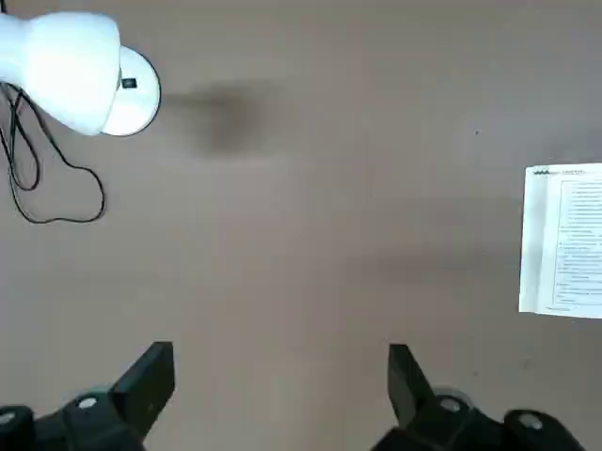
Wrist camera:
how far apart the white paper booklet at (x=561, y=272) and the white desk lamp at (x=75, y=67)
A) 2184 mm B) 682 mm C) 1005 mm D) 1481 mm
B
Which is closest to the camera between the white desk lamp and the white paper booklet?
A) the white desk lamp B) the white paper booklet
A
